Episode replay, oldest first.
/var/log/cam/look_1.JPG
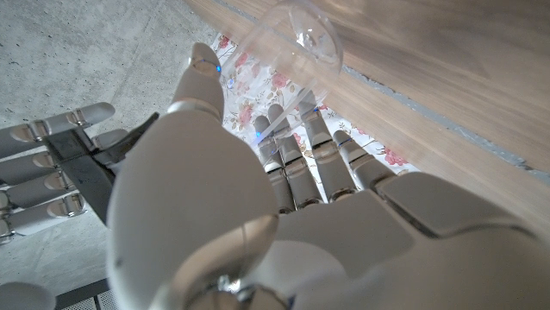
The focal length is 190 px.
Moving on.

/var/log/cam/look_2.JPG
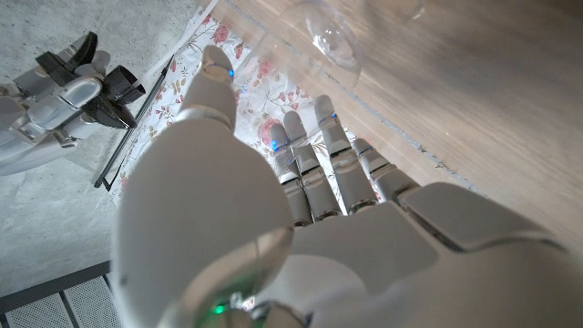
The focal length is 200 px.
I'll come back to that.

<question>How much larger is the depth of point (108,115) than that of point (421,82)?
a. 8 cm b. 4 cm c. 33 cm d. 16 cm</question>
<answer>a.</answer>
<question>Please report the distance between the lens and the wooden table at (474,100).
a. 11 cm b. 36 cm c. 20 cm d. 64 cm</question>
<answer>a.</answer>
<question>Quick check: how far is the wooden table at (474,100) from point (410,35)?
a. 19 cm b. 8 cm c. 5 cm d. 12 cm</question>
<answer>c.</answer>
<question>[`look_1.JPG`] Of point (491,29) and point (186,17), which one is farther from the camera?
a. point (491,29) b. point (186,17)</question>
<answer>b.</answer>
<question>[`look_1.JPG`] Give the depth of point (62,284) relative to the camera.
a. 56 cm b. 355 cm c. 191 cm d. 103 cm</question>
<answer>d.</answer>
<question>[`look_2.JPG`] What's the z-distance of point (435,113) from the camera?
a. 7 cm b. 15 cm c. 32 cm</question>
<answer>b.</answer>
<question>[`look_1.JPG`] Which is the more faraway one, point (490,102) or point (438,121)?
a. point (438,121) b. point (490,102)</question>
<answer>a.</answer>
